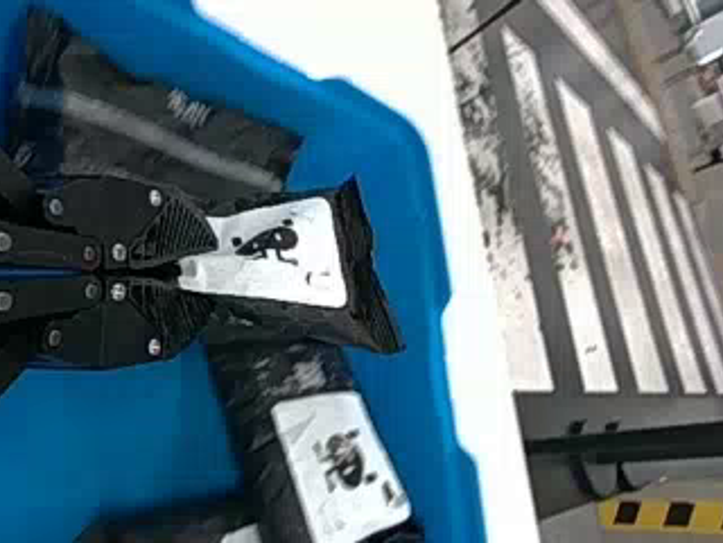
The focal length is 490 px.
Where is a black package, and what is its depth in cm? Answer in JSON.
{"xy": [326, 492], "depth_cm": 21.0}
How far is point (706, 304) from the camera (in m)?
4.612
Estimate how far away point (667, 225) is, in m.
4.555
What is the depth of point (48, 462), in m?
0.186
